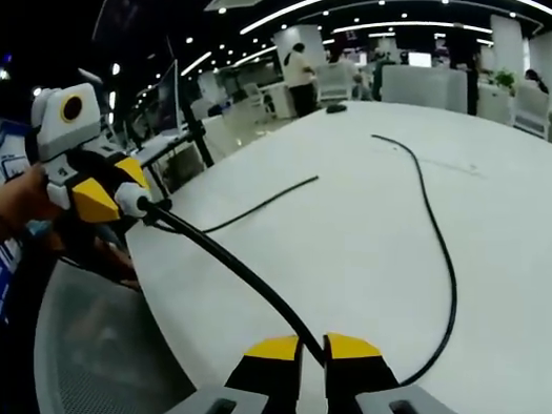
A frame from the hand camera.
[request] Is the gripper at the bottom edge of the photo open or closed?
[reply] Nearly closed
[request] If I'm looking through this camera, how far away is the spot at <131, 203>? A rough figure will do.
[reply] ~121 mm.
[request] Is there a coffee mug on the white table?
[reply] No, there is no coffee mug on the white table.
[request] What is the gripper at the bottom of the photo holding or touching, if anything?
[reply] A black cable
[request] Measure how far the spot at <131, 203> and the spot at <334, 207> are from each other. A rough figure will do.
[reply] ~309 mm.
